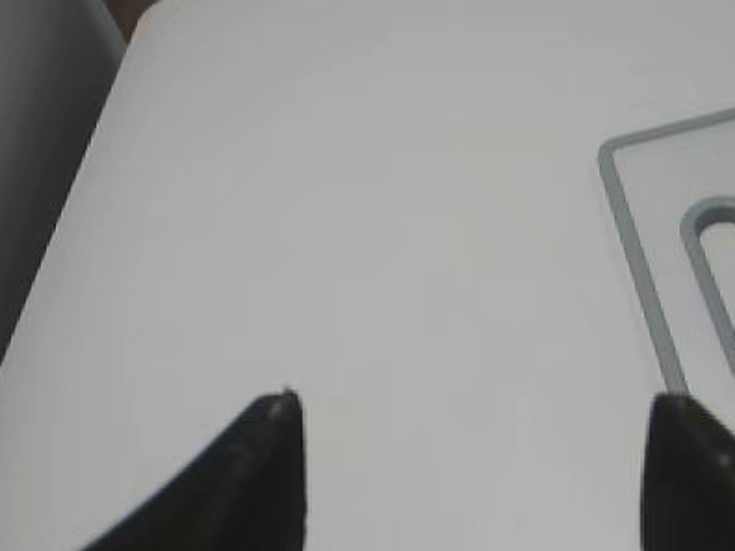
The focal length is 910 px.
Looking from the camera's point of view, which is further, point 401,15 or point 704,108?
point 401,15

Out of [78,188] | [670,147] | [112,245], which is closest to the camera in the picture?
[670,147]

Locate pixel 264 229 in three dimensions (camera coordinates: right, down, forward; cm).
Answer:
(-6.0, -2.7, 54.1)

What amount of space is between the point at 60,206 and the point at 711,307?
1.513 ft

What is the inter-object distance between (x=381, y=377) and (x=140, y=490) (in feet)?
0.408

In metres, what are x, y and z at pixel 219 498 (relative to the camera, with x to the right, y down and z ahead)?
(-0.014, 0.022, 0.093)

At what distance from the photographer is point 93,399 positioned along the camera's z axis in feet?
1.634

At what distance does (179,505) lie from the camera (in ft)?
0.302

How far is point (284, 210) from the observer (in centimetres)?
54.5

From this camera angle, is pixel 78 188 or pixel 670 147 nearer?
pixel 670 147

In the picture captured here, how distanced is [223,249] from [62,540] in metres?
0.174

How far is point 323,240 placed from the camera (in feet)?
1.706

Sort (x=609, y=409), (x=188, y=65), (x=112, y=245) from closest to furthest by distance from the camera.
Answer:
(x=609, y=409) → (x=112, y=245) → (x=188, y=65)

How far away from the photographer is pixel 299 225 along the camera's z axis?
0.533 meters

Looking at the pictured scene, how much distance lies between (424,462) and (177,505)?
0.329 m

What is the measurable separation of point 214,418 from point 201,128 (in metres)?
0.233

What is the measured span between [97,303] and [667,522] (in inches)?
18.81

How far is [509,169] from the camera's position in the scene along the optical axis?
0.508 m

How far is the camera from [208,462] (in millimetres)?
101

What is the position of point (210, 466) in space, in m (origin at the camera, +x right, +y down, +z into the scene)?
(-0.016, 0.020, 0.099)

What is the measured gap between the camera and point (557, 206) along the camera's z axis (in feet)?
1.576

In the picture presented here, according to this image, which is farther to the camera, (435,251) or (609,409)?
(435,251)

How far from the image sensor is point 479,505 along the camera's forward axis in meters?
0.392
